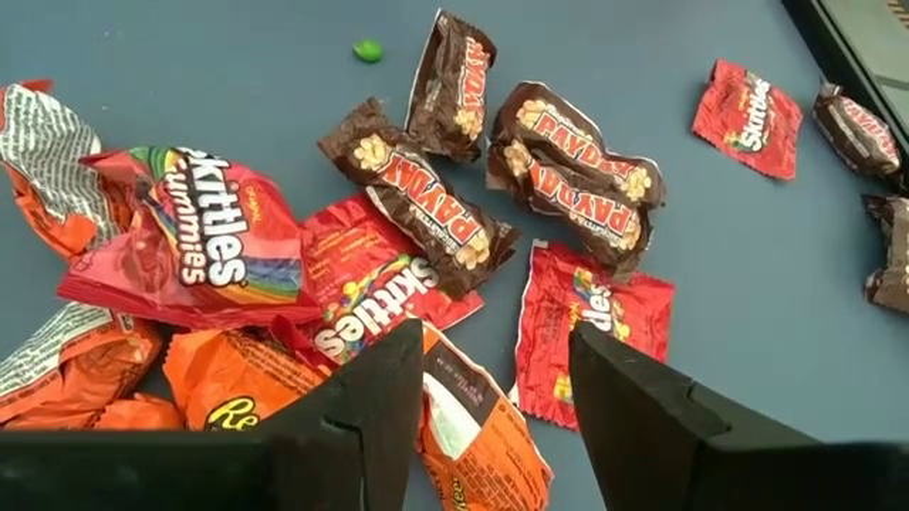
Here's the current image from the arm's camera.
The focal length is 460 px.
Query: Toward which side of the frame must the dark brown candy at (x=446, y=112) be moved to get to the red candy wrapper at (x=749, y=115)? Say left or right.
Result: Right
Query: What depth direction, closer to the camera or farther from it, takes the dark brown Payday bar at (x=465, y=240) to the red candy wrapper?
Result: Farther
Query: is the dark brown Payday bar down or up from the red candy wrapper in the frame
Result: Down
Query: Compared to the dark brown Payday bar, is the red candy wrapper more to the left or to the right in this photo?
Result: Right
